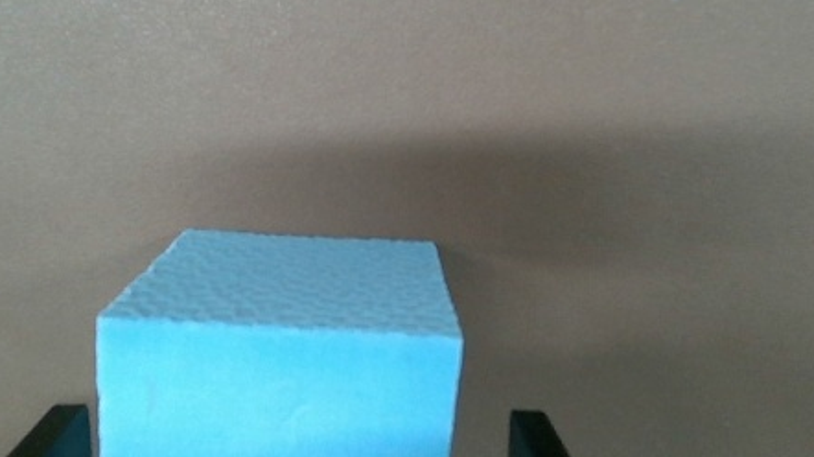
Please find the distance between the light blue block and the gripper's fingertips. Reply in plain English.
Straight-line range from the fingertips to the light blue block: 6 centimetres.
